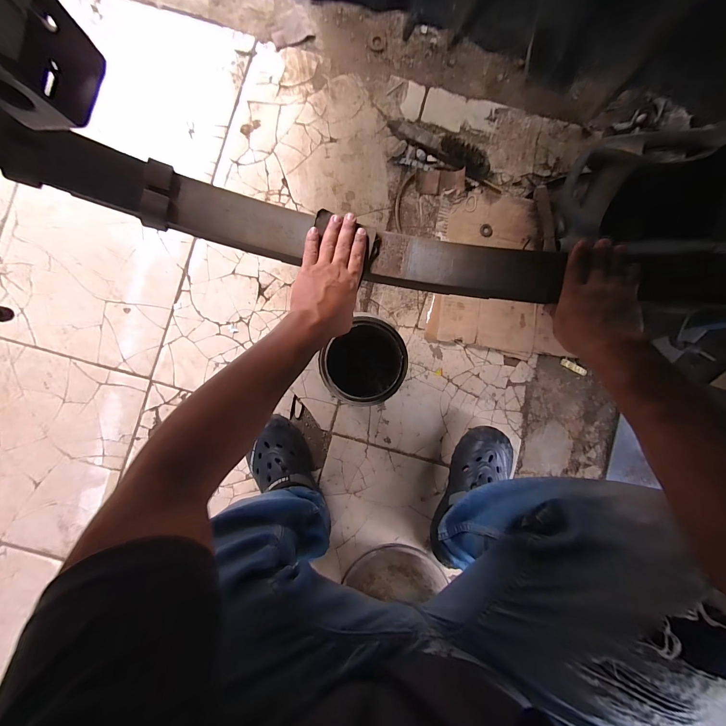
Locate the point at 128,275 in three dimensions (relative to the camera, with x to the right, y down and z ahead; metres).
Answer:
(-0.520, -0.195, 0.688)

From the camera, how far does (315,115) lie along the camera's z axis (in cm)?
70.3

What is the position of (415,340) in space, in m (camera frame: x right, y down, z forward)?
(0.116, -0.051, 0.687)

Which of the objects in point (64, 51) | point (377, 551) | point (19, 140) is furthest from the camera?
point (377, 551)

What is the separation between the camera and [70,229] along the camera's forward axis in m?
0.697

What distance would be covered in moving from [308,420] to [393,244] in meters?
0.409

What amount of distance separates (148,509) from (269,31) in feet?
3.211

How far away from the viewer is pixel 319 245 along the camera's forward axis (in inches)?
16.42

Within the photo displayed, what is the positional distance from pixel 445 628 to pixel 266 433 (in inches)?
16.49

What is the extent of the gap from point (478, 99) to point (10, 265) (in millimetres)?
1105

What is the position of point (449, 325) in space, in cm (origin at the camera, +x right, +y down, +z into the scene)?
(19.0, -8.2, 68.4)

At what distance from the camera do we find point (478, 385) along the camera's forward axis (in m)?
0.689

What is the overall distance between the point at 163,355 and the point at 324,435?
39.4 centimetres

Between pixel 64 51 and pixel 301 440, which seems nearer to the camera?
pixel 64 51

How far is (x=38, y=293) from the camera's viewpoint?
685 millimetres

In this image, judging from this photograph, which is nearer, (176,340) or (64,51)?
(64,51)

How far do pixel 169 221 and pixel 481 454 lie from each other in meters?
0.633

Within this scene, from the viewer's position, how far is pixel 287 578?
30.7 centimetres

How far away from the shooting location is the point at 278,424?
0.624m

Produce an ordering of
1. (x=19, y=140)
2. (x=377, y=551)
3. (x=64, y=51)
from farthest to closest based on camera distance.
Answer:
(x=377, y=551), (x=19, y=140), (x=64, y=51)

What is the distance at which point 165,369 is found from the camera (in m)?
0.681

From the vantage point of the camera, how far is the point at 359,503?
0.655 metres

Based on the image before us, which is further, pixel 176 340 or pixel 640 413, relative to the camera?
pixel 176 340
